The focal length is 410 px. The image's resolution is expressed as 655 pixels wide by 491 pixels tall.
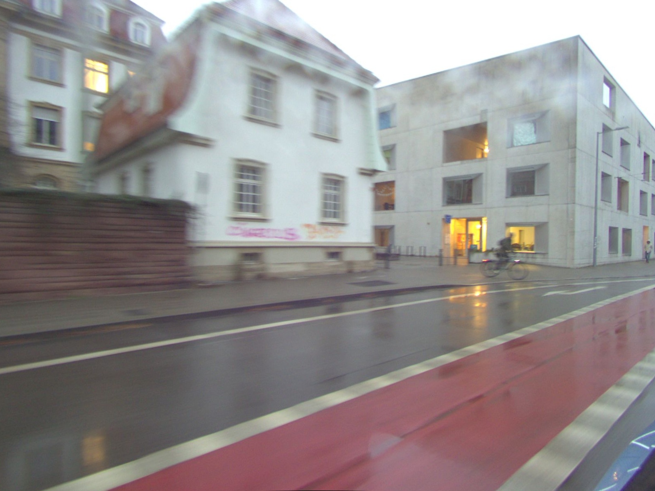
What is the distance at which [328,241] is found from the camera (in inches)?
633

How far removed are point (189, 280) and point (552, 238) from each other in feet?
75.7

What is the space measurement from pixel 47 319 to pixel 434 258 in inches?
933

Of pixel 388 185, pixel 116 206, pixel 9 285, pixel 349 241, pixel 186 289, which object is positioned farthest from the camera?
pixel 388 185

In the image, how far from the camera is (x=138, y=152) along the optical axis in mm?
14773

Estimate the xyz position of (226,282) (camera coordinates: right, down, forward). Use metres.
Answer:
(-3.07, 1.11, 12.38)

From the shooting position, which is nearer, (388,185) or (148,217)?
(148,217)

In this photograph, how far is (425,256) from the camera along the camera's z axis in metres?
30.2

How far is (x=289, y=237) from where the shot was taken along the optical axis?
1481cm

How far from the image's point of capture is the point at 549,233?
2616cm

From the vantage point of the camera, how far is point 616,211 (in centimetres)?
3060

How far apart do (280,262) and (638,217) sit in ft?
116

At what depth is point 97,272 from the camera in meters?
9.71

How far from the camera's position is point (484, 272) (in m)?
18.8

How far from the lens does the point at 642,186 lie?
35713 millimetres

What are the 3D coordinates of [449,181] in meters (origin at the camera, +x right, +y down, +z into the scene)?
(9.67, -4.87, 32.47)

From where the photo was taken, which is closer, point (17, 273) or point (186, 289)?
point (17, 273)

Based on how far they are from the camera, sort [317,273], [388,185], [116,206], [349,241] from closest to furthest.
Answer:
[116,206] → [317,273] → [349,241] → [388,185]

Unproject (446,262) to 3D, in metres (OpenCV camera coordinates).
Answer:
(6.94, 0.95, 24.01)

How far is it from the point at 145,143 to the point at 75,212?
4.82 metres

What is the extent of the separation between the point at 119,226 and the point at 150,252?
1.00 m

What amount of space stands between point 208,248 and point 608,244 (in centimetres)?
2869

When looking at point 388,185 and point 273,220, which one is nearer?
point 273,220
